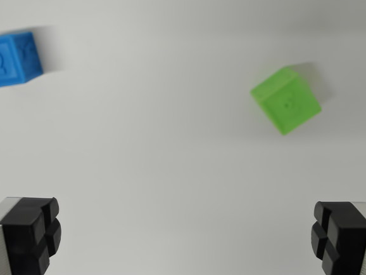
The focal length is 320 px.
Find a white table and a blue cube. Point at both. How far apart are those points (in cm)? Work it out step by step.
White table: at (163, 135), depth ≈ 43.3 cm
Blue cube: at (11, 60), depth ≈ 35.0 cm
Difference in the image plane ≈ 17.8 cm
Depth difference = 43.3 - 35.0 = 8.3 cm
Straight-line distance = √(difference in the image plane² + depth difference²) = √(17.8² + 8.3²) = 19.6 cm
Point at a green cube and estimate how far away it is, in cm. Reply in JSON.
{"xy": [285, 99], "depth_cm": 37.0}
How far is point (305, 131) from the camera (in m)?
0.434
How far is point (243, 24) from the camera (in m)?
0.389
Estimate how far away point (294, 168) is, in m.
0.452
